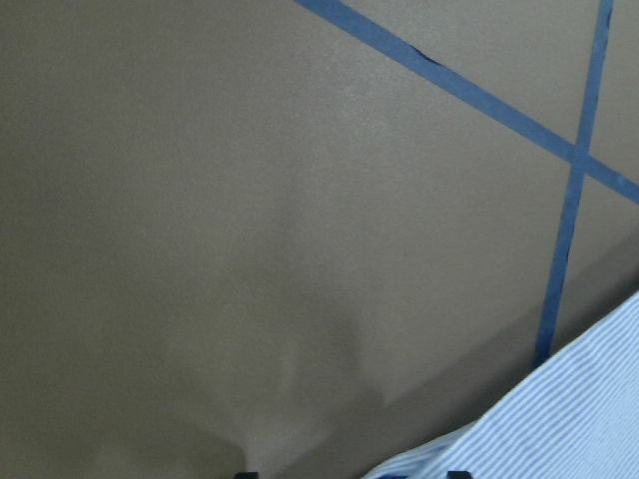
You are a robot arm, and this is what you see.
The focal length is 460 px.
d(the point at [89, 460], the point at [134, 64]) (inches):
4.8
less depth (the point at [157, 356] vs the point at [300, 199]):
point at [157, 356]
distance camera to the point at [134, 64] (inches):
5.8
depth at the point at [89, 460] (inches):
5.3
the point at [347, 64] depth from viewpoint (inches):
7.0
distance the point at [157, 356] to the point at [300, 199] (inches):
2.8
